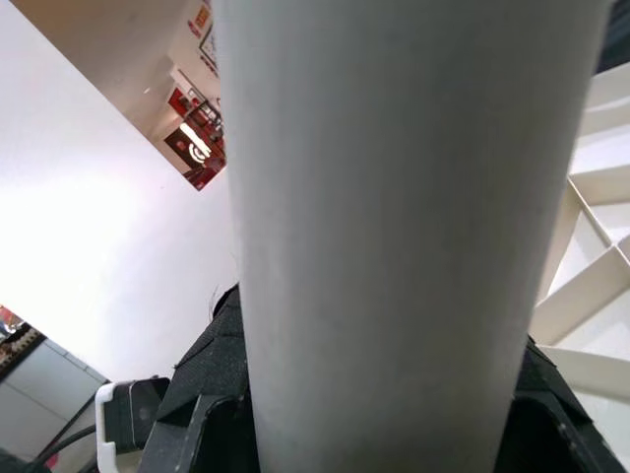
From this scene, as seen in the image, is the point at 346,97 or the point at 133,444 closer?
the point at 346,97

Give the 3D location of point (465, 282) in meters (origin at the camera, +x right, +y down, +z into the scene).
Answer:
(0.019, 0.006, 0.052)

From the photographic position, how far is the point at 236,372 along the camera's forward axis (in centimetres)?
6.3

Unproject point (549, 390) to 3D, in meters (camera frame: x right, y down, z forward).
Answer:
(0.037, 0.025, 0.064)

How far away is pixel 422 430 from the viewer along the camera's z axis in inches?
2.18

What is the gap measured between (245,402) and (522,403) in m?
0.043

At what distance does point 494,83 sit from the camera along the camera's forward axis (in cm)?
4.5

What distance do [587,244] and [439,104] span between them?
355 millimetres

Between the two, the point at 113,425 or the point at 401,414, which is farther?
the point at 113,425

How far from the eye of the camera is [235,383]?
0.201ft

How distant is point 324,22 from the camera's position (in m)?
0.044

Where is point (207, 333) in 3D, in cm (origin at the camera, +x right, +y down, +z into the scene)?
(-2.0, 1.9, 7.4)

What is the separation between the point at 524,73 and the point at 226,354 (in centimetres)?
5.8

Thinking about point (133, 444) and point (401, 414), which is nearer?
point (401, 414)

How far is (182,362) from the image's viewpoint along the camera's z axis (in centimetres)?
7.0

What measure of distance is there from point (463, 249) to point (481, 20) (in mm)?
26

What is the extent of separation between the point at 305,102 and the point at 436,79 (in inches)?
0.60

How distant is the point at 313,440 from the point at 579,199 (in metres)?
0.387

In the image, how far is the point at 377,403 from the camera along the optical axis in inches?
2.12

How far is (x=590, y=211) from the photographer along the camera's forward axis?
1.147 ft

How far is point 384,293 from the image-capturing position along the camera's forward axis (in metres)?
0.052
